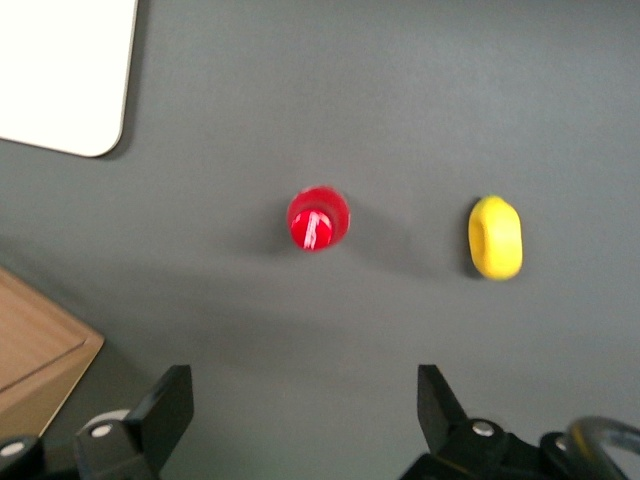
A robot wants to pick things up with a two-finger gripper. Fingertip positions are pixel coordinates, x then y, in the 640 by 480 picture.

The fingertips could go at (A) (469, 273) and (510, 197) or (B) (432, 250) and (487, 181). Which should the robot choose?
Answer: A

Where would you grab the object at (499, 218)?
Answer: [[458, 244], [523, 234]]

